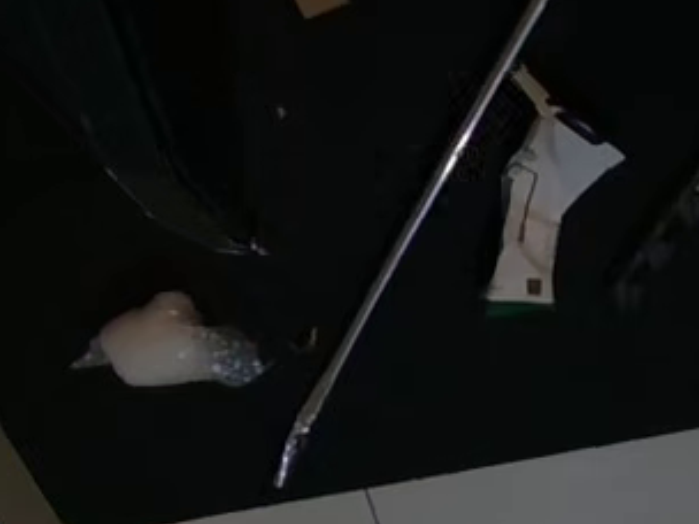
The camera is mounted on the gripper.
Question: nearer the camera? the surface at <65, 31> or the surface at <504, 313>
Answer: The surface at <65, 31>

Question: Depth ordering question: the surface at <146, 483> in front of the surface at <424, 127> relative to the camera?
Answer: No

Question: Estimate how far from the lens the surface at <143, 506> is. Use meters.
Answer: Approximately 0.845 m

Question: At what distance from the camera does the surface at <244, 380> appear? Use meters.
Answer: Approximately 0.696 m

